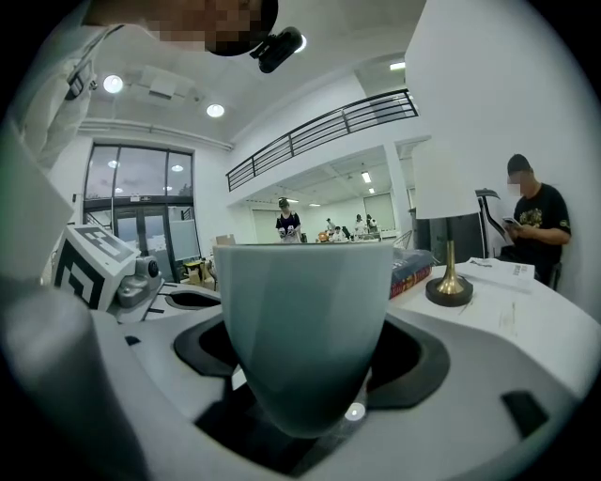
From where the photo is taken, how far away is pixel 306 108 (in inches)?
126.78

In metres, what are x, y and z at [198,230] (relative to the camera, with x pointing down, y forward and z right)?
(-0.177, 4.038, -3.451)

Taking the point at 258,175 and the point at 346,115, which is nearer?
the point at 346,115

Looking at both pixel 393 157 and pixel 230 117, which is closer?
pixel 393 157

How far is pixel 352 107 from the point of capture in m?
2.60

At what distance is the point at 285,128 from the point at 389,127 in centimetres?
282.6

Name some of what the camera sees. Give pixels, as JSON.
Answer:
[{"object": "pale blue-grey cup", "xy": [306, 328]}]

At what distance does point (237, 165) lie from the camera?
4717mm

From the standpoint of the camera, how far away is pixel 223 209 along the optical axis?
484.8 centimetres

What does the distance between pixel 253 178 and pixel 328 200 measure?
3.10 meters

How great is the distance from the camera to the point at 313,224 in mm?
6300

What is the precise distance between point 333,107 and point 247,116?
293.9cm

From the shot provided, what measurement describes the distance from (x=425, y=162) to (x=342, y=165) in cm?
360.3

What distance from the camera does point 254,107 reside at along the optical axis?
3491mm

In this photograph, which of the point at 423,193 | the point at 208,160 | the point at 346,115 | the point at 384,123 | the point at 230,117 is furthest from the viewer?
the point at 208,160

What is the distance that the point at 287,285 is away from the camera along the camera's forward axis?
0.209 feet

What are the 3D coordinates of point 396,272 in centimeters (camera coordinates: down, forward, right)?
(9.3, 31.7, 23.4)

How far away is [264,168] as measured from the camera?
4150mm
